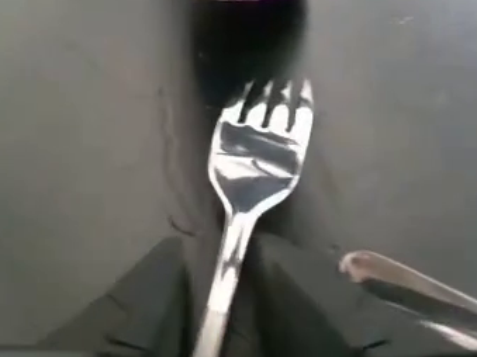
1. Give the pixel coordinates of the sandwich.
no sandwich in view
2. I need the offset from my fingertips to the fork at (261,153) along my own left/right, up/down and forward/back axes. Measure in centimetres.
right by 0.7, up by 2.6, back by 0.1
